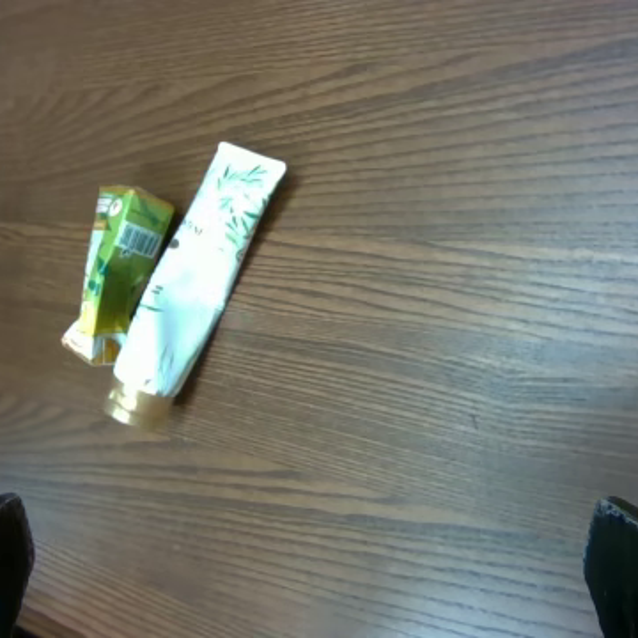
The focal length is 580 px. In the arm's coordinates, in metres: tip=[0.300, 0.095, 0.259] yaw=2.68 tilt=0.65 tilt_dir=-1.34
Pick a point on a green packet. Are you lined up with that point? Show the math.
Green packet: at (135, 213)
Where the gripper would land if lowered vertically: (507, 401)
Offset right in the image: about -0.253 m
Offset up in the image: about 0.128 m
Image right, in the arm's axes = (cos(yaw), sin(yaw)) = (cos(2.68), sin(2.68)) = (-0.895, 0.445)
Image up, in the arm's axes = (-sin(yaw), cos(yaw)) = (-0.445, -0.895)
Move = offset right * image right + offset up * image up = -0.253 * (-0.895, 0.445) + 0.128 * (-0.445, -0.895) = (0.169, -0.227) m
New position = tip + move = (0.300, 0.095) + (0.169, -0.227) = (0.469, -0.132) m
Length of the move = sqrt(0.169^2 + (-0.227)^2) = 0.283 m
Lined up (within 0.02 m)? 0.283 >= 0.02, so no
